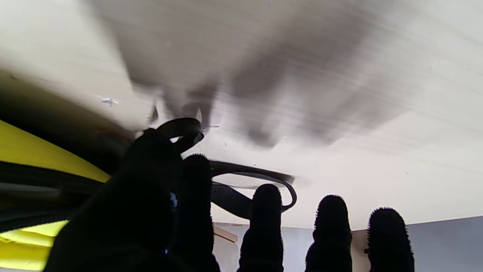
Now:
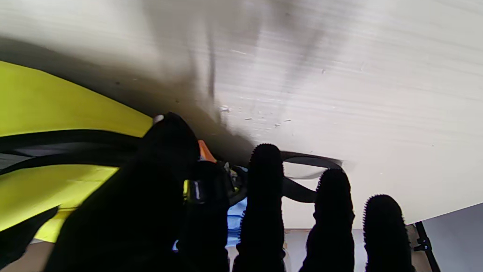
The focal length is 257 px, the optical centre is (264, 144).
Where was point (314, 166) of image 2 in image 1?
[261, 179]
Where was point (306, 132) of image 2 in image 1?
[246, 143]
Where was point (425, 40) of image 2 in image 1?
[440, 31]
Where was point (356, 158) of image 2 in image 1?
[313, 176]
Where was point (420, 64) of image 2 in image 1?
[421, 72]
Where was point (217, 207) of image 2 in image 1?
moved
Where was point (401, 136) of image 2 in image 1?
[373, 160]
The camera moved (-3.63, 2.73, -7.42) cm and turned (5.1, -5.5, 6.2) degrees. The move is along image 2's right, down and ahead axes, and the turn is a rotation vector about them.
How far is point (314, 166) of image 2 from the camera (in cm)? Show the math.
Same point in image 1: (261, 179)
Lens distortion: small
Without the rotation = (261, 179) rotated by (-5.1, 5.5, -6.2) degrees = (291, 202)
Parallax in y = 202 - 166 = 36 px
Pixels from centre = 202 - 144 = 58 px
Depth = (focal length * move down - pixels from centre * move ahead) / parallax = (257 * 2.73 - 58 * (-7.42)) / 36 = (701.61 - (-430.36)) / 36 = 1131.97 / 36 = 31.4 cm
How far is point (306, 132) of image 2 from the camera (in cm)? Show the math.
Same point in image 1: (246, 143)
Lens distortion: small
Without the rotation = (246, 143) rotated by (-5.1, 5.5, -6.2) degrees = (272, 167)
Parallax in y = 167 - 132 = 35 px
Pixels from centre = 167 - 144 = 23 px
Depth = (focal length * move down - pixels from centre * move ahead) / parallax = (257 * 2.73 - 23 * (-7.42)) / 35 = (701.61 - (-170.66)) / 35 = 872.27 / 35 = 24.9 cm
